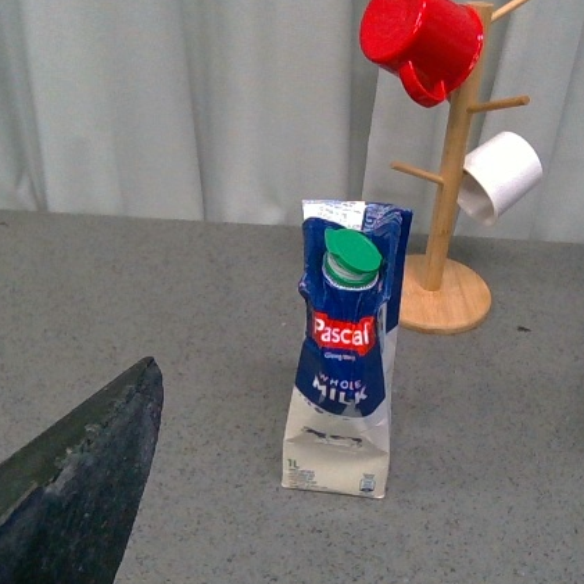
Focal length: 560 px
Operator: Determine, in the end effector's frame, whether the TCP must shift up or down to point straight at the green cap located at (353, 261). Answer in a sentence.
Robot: In the tool frame, pointing straight at the green cap located at (353, 261) requires the gripper to move down.
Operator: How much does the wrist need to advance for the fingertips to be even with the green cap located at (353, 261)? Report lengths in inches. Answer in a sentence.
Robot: Moving straight along its axis, the tool tip reaches the level of the green cap located at (353, 261) after 7.0 in.
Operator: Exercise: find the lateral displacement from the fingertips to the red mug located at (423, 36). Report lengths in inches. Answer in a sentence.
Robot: Laterally, the red mug located at (423, 36) lies away from the gripper tips by 2.0 in to the right.
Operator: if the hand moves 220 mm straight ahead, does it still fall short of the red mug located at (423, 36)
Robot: yes
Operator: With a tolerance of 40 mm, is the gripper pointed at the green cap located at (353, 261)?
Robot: no
